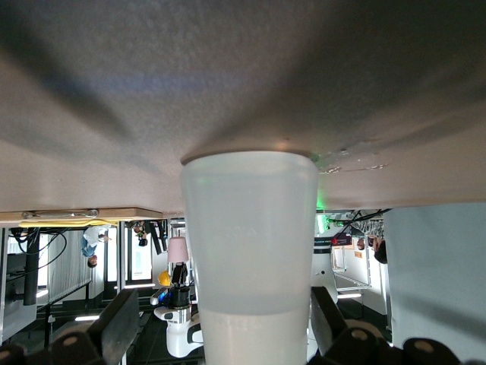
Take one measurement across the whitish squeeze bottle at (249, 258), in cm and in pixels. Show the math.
Real span ≈ 5.7 cm
Opposite edges: (192, 258), (311, 258)
Span in the image = 311 − 192 = 119 px
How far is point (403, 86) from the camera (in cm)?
7.0
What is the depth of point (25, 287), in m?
1.134
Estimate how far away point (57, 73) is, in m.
0.059
